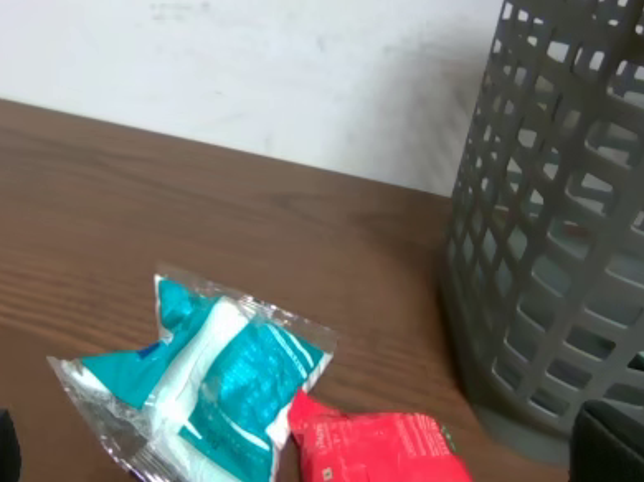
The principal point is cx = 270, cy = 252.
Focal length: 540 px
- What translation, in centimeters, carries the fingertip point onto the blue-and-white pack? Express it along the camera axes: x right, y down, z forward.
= -3.6, 2.9, 13.2
